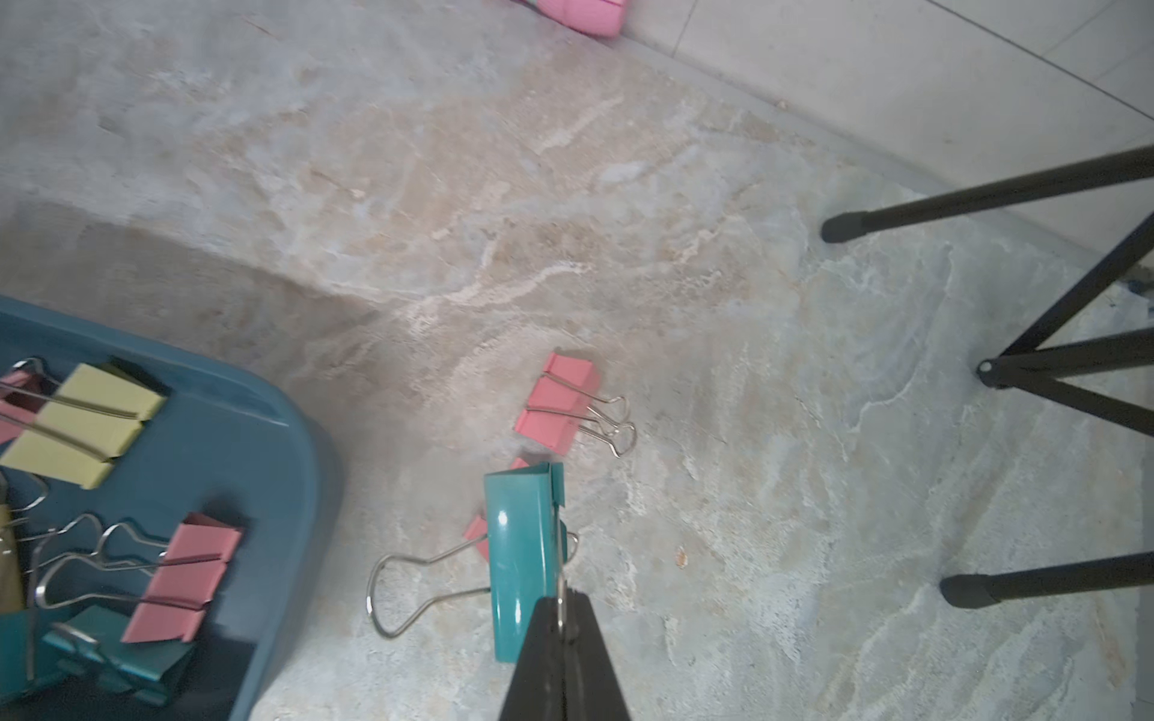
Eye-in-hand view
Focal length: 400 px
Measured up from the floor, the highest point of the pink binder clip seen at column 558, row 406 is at 24 millimeters.
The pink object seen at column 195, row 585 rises 20 millimeters from the floor.
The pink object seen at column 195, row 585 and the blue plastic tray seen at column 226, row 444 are 64 millimeters apart.
